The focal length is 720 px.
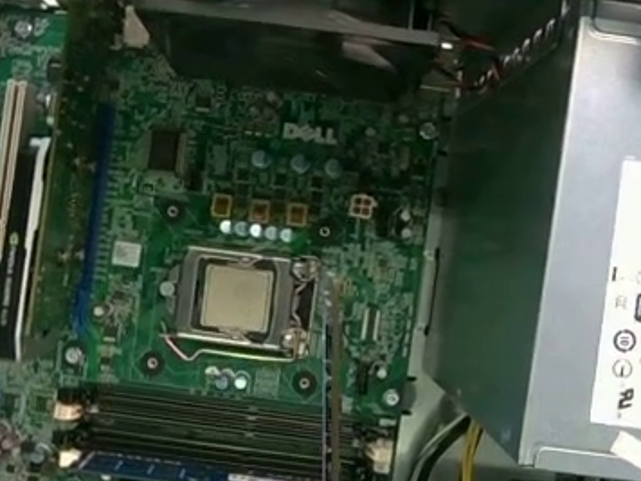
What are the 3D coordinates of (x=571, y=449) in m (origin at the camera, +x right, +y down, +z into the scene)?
(0.074, 0.062, 0.213)

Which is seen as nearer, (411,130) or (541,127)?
(541,127)

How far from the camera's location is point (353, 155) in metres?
0.35

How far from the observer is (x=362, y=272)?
35.1cm

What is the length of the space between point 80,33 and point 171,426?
18.5 cm

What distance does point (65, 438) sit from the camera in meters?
0.33

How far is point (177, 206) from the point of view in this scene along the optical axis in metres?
0.35

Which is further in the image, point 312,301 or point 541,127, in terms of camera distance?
point 312,301

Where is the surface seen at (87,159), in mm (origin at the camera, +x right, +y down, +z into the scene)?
(-104, -36, 314)

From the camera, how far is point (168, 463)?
1.095 ft

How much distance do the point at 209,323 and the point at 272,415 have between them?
5.4 centimetres

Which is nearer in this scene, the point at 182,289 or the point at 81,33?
the point at 81,33

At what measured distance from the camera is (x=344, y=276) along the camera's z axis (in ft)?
1.15

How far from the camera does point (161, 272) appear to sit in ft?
1.14

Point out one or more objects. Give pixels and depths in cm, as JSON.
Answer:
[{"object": "single processor", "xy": [236, 298], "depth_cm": 34.3}]

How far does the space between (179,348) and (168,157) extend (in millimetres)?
93

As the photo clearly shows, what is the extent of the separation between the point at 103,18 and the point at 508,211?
0.19 m

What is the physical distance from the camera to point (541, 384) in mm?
212
